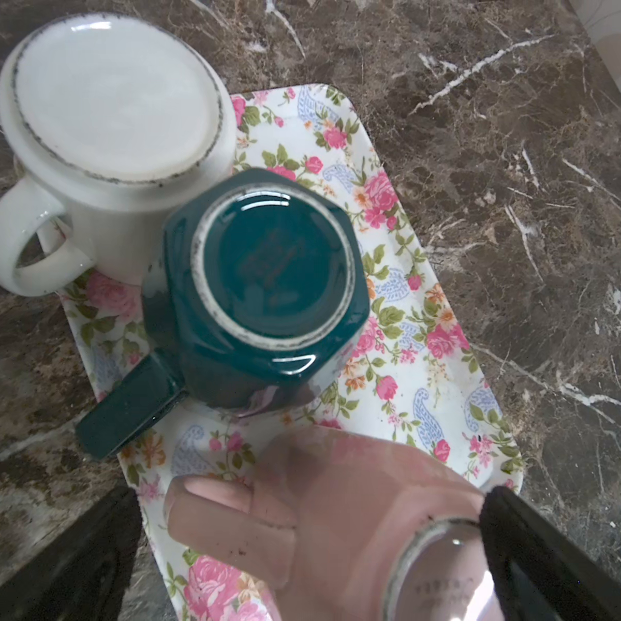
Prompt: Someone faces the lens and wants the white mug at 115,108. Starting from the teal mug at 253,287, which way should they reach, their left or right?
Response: right

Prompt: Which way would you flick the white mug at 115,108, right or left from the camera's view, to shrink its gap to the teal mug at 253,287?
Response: right

